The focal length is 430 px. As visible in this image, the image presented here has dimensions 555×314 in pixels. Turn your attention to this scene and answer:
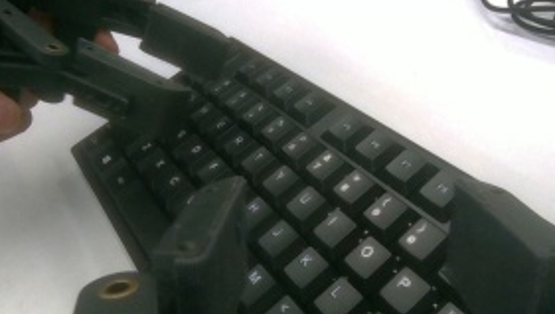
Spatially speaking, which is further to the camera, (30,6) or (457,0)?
(457,0)

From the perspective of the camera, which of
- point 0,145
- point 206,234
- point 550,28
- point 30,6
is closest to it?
point 206,234

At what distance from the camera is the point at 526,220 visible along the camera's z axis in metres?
0.075

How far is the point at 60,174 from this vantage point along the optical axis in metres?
0.283

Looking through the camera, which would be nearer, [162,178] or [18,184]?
[162,178]

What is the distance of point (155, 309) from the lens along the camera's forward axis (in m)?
0.063

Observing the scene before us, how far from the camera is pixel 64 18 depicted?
0.212 metres

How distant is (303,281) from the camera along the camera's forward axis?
158 mm

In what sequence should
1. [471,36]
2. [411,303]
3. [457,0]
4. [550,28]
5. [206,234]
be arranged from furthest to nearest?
[457,0] > [471,36] > [550,28] > [411,303] > [206,234]

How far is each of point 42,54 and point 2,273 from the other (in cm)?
14.7

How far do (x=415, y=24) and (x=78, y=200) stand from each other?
0.239 meters

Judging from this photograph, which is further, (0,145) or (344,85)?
(0,145)

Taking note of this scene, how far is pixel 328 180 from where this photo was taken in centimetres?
18.6

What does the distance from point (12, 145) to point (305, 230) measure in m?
0.252

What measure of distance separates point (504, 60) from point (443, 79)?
0.117ft

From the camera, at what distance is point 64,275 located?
0.738 ft

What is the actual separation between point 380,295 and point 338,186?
0.052 meters

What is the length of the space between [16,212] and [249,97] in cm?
16.1

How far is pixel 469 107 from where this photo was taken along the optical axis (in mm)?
219

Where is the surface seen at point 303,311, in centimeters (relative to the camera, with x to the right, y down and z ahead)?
(0.9, 5.6, 15.3)

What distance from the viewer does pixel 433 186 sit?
6.52 inches

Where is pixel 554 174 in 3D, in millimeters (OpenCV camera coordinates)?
(121, 8, 178)

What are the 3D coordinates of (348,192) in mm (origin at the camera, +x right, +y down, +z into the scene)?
(30, 15, 177)
